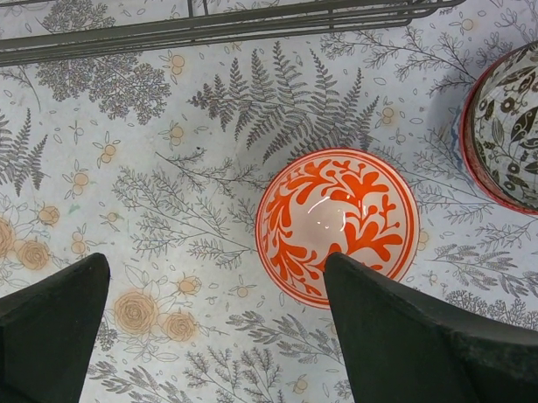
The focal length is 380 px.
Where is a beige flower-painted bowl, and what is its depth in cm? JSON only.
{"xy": [336, 207], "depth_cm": 30.9}
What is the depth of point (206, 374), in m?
0.341
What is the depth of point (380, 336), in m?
0.099
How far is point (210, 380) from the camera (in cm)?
34.1
